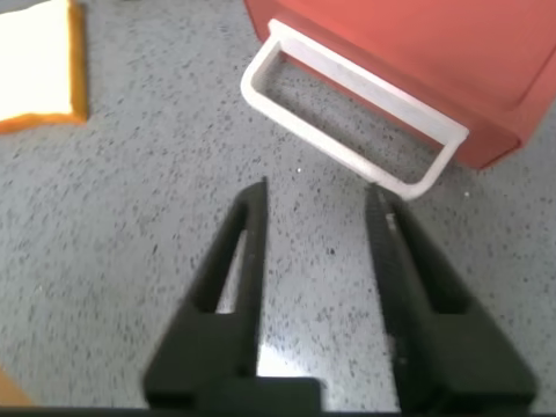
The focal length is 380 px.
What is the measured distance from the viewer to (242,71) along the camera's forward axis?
1.031ft

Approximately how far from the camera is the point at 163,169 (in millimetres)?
313

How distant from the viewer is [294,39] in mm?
252

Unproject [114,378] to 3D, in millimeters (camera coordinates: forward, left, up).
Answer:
(295, 128, -133)

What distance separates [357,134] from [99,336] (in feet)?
0.85

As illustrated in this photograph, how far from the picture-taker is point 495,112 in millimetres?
200

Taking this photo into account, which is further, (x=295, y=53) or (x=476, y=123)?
(x=295, y=53)

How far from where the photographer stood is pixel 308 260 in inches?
11.15

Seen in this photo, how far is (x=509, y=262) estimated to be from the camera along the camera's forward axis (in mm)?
261

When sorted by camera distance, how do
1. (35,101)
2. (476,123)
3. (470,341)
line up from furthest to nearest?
1. (35,101)
2. (476,123)
3. (470,341)

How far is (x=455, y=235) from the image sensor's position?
0.882ft

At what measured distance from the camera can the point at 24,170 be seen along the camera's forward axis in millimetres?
334

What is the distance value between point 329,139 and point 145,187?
0.16 m

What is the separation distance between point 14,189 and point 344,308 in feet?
0.98

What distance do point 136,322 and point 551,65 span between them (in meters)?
0.33

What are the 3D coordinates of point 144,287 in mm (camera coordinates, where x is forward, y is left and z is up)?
(301, 106, -63)

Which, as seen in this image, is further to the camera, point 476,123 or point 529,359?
point 529,359
